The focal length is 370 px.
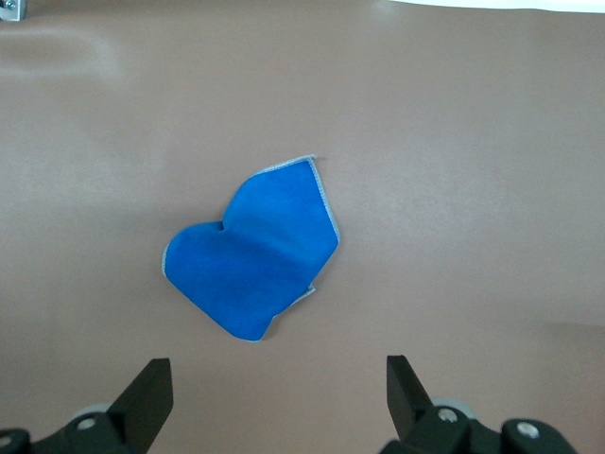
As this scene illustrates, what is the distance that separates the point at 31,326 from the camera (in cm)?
49.4

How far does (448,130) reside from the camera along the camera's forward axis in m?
0.45

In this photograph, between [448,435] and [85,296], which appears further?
[85,296]

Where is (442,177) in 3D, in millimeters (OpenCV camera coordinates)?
(170, -63, 449)

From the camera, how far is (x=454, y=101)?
0.44 meters

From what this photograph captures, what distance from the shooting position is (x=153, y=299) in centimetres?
48.2

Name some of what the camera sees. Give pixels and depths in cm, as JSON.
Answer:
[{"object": "cloth", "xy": [256, 256], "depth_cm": 44.1}]

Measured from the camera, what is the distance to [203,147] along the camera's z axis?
0.47m

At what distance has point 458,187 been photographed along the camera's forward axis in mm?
448

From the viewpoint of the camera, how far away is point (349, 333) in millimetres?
466

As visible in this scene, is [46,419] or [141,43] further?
[46,419]

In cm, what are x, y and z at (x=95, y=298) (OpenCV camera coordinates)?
(-28.0, 9.4, 48.6)

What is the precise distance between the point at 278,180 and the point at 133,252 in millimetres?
214

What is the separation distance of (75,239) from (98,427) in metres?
0.46

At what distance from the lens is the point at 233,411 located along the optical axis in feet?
1.57

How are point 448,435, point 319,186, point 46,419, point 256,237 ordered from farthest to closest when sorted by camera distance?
point 46,419, point 319,186, point 256,237, point 448,435

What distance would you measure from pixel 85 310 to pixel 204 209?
214 millimetres

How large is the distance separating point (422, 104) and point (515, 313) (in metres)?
0.28
